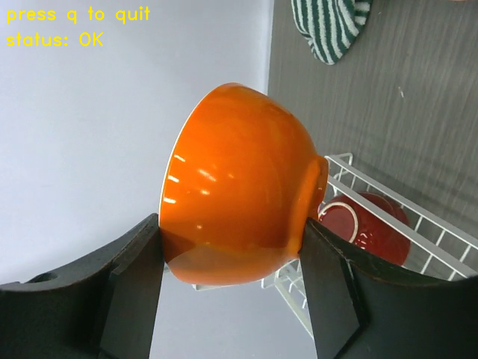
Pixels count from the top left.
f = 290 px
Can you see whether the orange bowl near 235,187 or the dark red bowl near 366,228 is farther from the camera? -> the dark red bowl
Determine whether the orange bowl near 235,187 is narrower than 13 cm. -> yes
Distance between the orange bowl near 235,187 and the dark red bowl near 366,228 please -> 24.1 cm
